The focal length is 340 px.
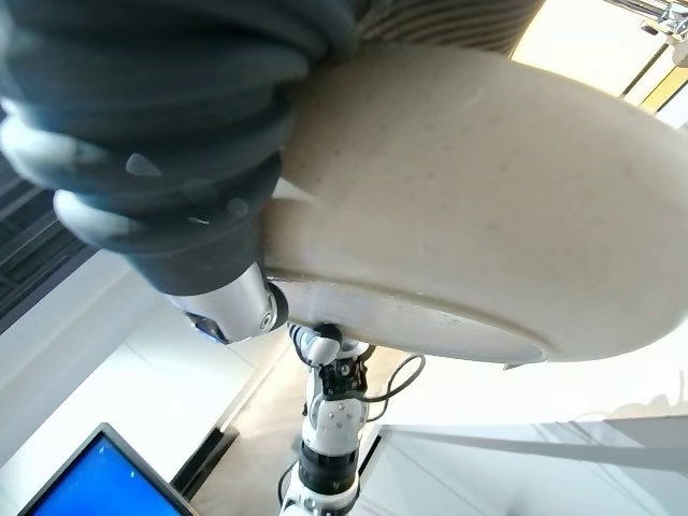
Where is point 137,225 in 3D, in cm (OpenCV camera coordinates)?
(-3.9, -1.0, 7.0)

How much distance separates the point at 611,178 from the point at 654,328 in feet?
0.205

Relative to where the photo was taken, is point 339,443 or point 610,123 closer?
point 610,123

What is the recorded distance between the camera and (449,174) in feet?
0.295

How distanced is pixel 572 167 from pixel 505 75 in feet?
0.097

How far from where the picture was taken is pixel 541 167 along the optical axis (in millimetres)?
87

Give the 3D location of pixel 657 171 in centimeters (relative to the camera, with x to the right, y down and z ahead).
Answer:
(8.4, -2.6, 8.6)

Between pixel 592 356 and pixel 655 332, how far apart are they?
25 millimetres

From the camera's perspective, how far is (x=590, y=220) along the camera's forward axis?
0.093m

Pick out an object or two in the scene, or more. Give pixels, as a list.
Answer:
- dark ribbed covers [162,117]

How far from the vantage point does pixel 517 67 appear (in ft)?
0.252

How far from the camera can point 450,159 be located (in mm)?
88

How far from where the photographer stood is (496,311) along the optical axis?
0.384 ft

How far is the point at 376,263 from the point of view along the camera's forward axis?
0.111 metres

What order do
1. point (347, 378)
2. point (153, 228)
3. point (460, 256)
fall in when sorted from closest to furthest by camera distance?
point (153, 228) → point (460, 256) → point (347, 378)

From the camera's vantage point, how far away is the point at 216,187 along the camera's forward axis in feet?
0.230

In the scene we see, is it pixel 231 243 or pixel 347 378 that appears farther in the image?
pixel 347 378

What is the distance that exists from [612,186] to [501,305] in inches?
1.78
